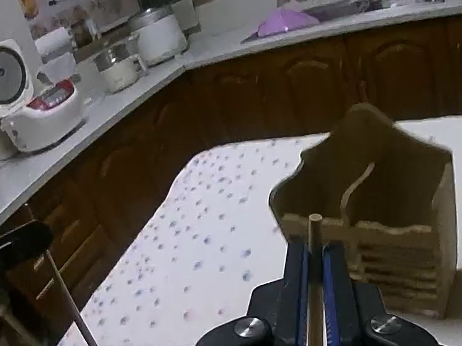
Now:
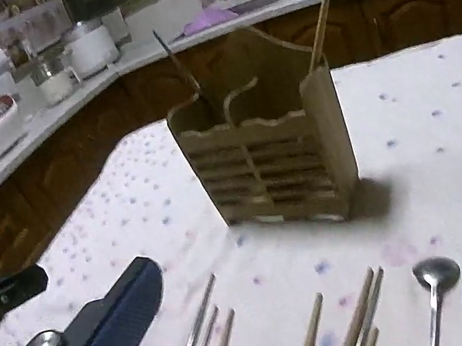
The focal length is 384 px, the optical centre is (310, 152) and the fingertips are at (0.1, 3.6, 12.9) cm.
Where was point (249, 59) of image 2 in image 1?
[369, 142]
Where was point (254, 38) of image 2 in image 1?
[379, 125]
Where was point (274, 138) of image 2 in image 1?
[390, 243]
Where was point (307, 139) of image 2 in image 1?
[425, 252]
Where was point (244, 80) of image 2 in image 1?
[362, 170]
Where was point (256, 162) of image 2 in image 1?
[364, 259]
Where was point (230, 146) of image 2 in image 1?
[338, 241]
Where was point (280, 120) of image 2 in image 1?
[402, 230]
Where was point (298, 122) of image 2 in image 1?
[421, 236]
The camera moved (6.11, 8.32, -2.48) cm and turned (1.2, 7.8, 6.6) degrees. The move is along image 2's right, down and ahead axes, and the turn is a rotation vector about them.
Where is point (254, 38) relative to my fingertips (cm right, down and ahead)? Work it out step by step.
In image 1: (379, 125)
Lens distortion: small
With the camera's turn undone = (379, 125) rotated by (-1.2, -7.8, -6.6) degrees = (323, 129)
Disparity in y = 129 - 38 = 91 px
Pixels from centre = 129 - 152 = -23 px
Depth = (focal length * move down - pixels from centre * move ahead) / disparity = (384 * 8.32 - (-23) * (-2.48)) / 91 = (3194.88 - 57.04) / 91 = 3137.84 / 91 = 34.5 cm
Right of the camera: about -5.2 cm
Down from the camera: about -10.6 cm
Offset = (right, down, depth) - fingertips = (-5.2, -10.6, 34.5) - (0.1, 3.6, 12.9) = (-5.3, -14.2, 21.6) cm
If I closed now, would that point be between the fingertips? no
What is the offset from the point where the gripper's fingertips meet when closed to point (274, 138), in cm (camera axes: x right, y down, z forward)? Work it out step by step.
In image 1: (390, 243)
Lens distortion: small
With the camera's turn undone = (390, 243) rotated by (-1.2, -7.8, -6.6) degrees = (347, 243)
Disparity in y = 243 - 138 = 105 px
Pixels from centre = 243 - 152 = 91 px
Depth = (focal length * move down - pixels from centre * move ahead) / disparity = (384 * 8.32 - 91 * (-2.48)) / 105 = (3194.88 - (-225.68)) / 105 = 3420.56 / 105 = 32.6 cm
Right of the camera = (x - centre x) * depth / focal length = (274 - 310) * 32.6 / 384 = -3.1 cm
Down from the camera = (y - centre y) * depth / focal length = (138 - 152) * 32.6 / 384 = -1.2 cm
Offset = (right, down, depth) - fingertips = (-3.1, -1.2, 32.6) - (0.1, 3.6, 12.9) = (-3.2, -4.8, 19.7) cm
If I closed now, would that point be between the fingertips? no
